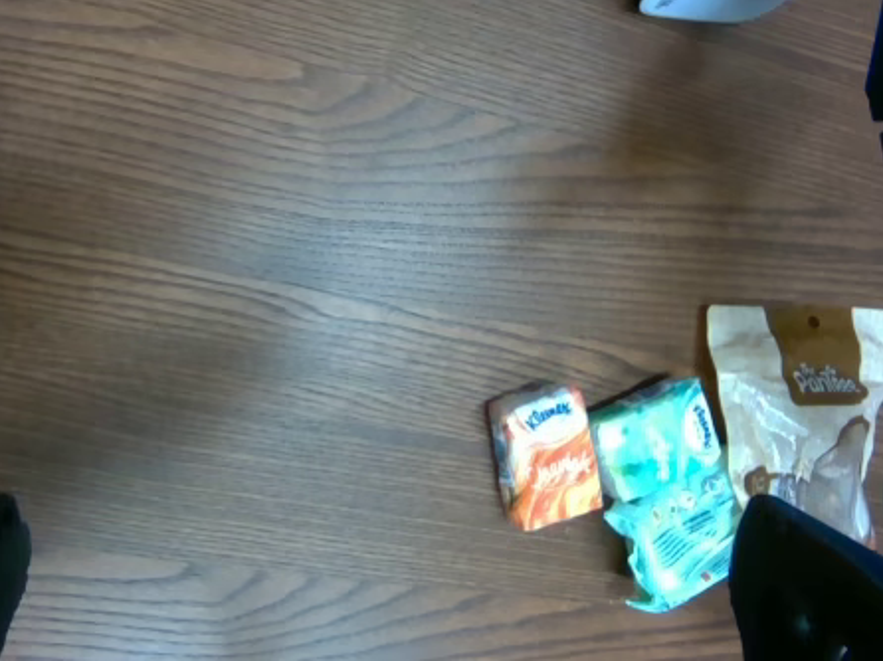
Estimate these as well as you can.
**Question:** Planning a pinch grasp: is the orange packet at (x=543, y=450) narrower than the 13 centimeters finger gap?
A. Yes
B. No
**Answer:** A

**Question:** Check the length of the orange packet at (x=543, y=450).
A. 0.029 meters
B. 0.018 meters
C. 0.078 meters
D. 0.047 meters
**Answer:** C

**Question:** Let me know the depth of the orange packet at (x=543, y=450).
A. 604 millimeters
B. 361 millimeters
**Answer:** B

